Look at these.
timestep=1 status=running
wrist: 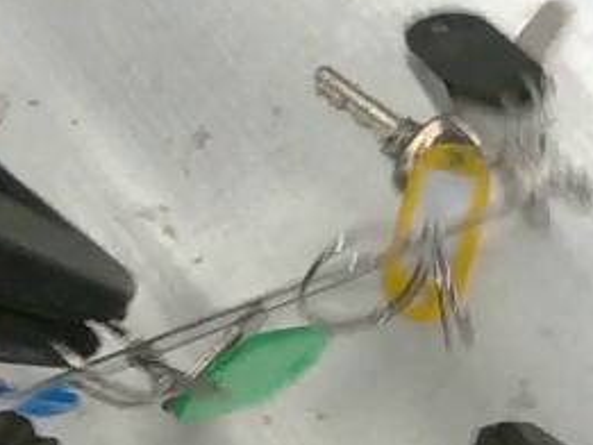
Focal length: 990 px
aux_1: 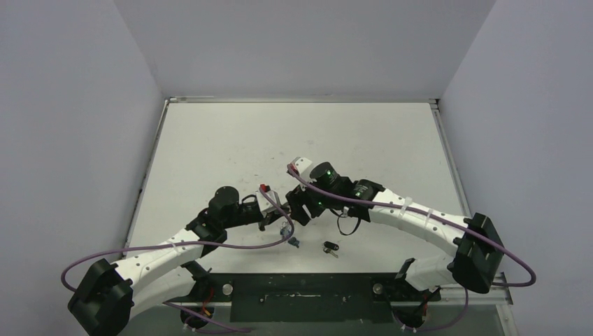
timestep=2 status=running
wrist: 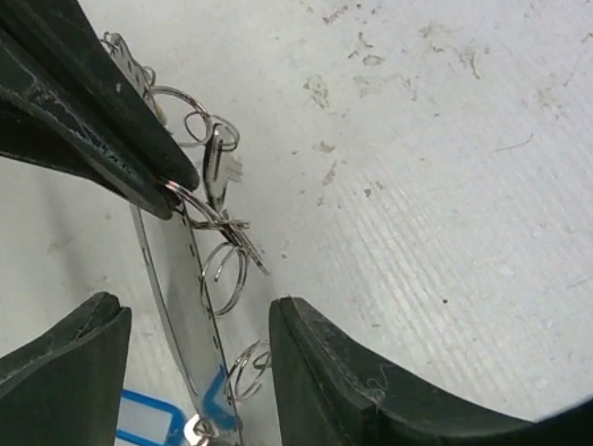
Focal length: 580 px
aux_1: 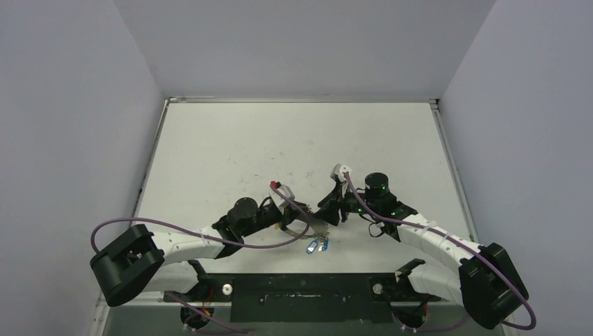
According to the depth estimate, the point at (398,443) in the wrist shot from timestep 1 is 10.8 inches from the camera.
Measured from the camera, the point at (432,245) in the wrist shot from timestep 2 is 10.6 inches away.
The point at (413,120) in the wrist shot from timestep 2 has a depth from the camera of 11.7 inches.
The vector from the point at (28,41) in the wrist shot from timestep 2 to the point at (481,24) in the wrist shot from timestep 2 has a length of 9.8 inches.
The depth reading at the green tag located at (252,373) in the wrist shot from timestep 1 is 11.0 inches.
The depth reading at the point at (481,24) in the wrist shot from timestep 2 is 12.2 inches.
